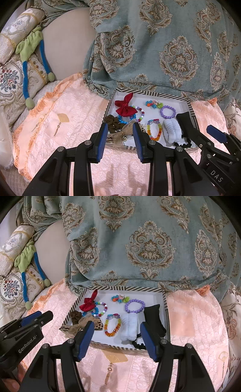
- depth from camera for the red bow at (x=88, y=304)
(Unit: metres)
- In this image, the depth of the red bow at (x=88, y=304) is roughly 0.324 metres.
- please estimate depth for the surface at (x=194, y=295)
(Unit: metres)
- The camera depth at the surface at (x=194, y=295) is 0.252 metres.
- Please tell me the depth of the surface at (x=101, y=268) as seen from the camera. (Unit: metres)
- The surface at (x=101, y=268) has a depth from the camera of 0.422 metres.
